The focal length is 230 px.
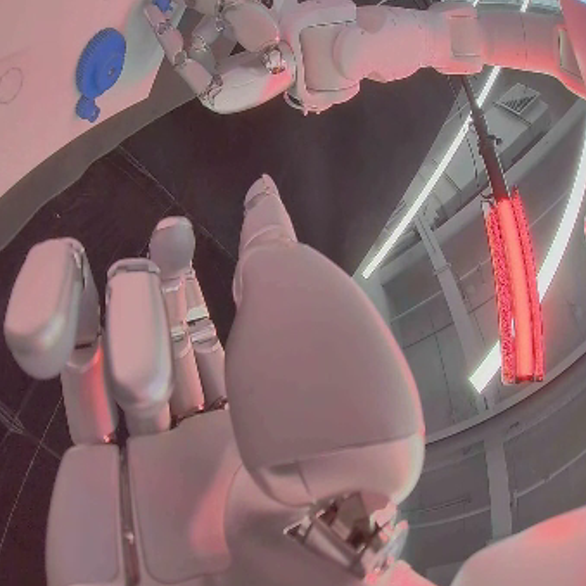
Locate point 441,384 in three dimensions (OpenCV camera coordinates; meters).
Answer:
(1.682, 0.827, 2.334)

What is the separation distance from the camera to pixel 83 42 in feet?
0.308

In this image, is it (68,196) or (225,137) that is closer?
(68,196)

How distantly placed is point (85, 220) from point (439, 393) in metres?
3.112

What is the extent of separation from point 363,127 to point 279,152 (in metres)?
0.378

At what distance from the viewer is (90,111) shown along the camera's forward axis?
0.146 m

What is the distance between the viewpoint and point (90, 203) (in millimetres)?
555

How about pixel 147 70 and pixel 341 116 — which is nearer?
pixel 147 70

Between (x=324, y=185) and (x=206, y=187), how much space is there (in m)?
0.521

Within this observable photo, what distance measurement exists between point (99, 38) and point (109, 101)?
0.340ft

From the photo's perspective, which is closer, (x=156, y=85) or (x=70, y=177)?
(x=70, y=177)

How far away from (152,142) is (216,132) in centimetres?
26.8

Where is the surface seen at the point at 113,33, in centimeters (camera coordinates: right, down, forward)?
(-15.4, -19.0, 11.5)

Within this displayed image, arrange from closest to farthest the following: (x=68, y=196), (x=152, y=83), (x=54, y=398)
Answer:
(x=152, y=83)
(x=54, y=398)
(x=68, y=196)

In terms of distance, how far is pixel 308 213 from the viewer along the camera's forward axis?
1087mm

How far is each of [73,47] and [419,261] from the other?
3402mm

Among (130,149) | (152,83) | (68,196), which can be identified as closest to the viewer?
(152,83)

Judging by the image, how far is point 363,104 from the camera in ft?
2.727

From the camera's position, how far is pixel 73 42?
0.084 m

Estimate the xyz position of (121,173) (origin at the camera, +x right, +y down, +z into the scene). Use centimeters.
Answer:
(-63.2, -35.7, 67.0)

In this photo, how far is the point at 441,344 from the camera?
2469 millimetres

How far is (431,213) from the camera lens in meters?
2.907

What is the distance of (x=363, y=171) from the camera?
3.339 feet
